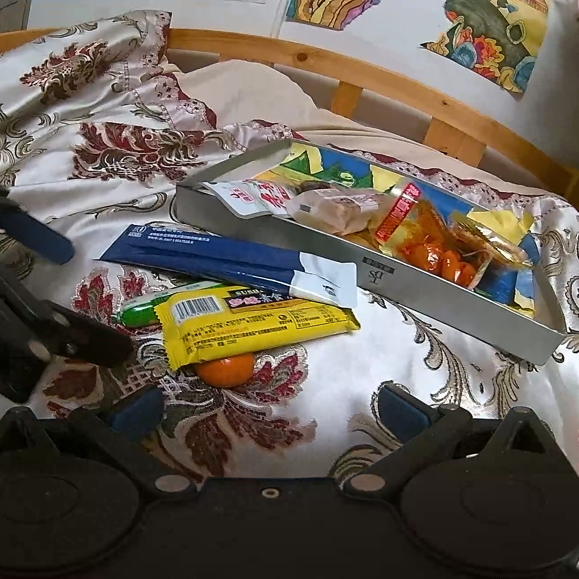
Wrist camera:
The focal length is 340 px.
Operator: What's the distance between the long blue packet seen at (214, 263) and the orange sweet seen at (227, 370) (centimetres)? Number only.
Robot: 6.9
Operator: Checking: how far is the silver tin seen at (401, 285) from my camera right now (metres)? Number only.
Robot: 0.222
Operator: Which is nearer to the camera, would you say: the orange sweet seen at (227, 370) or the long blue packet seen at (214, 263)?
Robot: orange sweet
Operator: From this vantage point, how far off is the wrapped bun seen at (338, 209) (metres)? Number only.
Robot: 0.239
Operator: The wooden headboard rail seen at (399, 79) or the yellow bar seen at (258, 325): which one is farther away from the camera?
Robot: wooden headboard rail
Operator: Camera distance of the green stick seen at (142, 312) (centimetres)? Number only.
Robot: 18.2
